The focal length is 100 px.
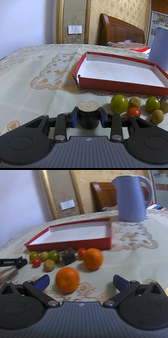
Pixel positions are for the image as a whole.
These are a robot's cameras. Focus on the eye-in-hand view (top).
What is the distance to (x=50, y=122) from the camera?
0.093 metres

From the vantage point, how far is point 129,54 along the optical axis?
0.530 meters

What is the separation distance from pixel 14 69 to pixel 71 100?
278 millimetres

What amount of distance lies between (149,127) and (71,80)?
20.8 centimetres

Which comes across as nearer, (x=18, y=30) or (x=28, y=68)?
(x=28, y=68)

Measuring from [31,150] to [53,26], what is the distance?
97.2cm

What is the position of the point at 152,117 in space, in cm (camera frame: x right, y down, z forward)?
(12.8, 6.3, 14.0)

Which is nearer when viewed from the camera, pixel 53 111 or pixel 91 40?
pixel 53 111

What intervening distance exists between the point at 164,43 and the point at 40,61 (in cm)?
59.3

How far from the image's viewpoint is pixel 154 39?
38.5 cm

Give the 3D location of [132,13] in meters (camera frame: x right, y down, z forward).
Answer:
(1.011, -1.512, 1.446)

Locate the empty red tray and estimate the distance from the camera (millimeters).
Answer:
(126, 85), 197 millimeters

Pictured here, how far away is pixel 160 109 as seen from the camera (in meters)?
0.155

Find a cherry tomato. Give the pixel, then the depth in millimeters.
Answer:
[133, 112], 146 millimeters

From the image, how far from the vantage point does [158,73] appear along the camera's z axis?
0.310m

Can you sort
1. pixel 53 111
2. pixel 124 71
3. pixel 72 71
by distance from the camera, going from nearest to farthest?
pixel 53 111 → pixel 72 71 → pixel 124 71

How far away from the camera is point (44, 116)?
9.3 centimetres

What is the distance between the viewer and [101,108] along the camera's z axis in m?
0.134

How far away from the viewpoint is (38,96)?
19.5 cm
